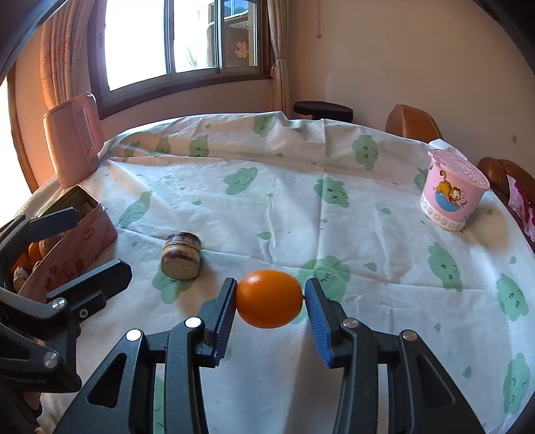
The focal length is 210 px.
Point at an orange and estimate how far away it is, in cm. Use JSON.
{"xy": [268, 295], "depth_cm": 10.3}
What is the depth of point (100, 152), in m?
0.374
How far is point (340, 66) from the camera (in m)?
1.608
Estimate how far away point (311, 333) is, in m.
0.125
